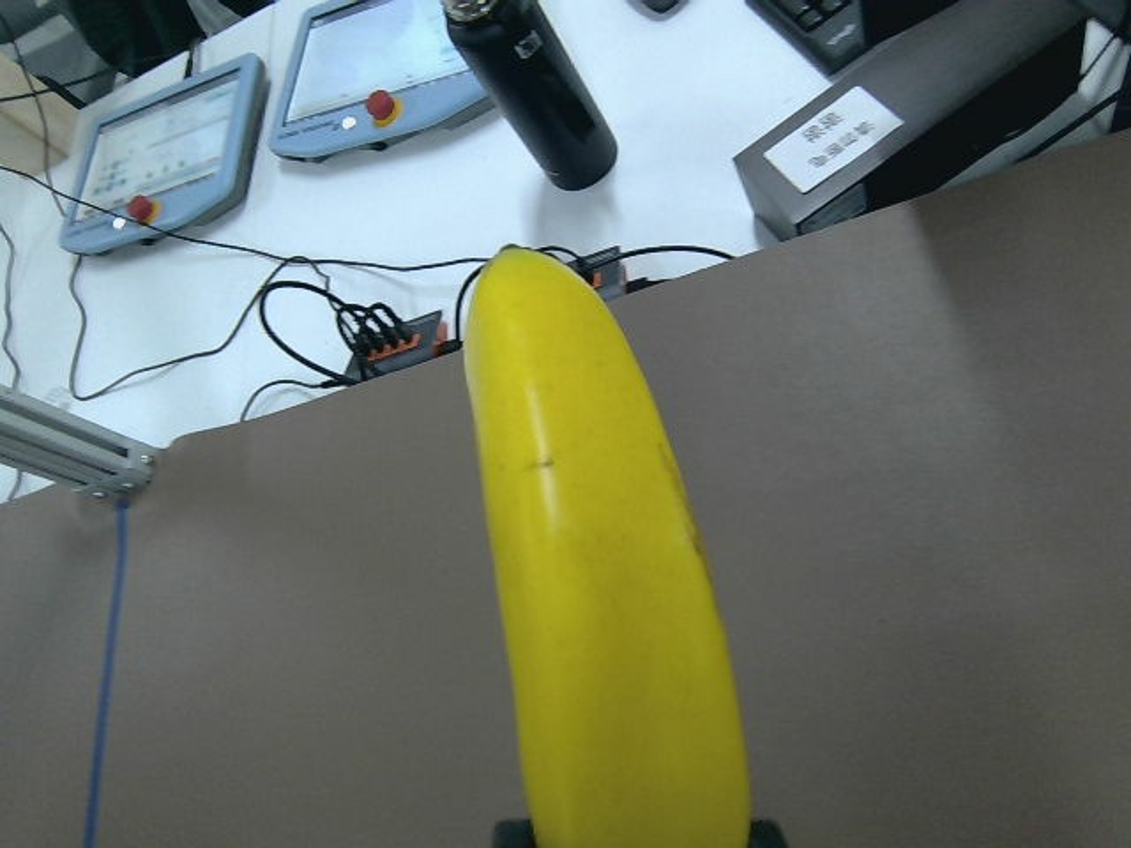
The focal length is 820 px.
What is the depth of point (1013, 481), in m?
0.406
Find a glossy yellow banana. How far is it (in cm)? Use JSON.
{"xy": [626, 702], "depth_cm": 12.9}
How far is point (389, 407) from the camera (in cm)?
59.4
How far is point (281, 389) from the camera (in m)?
0.801
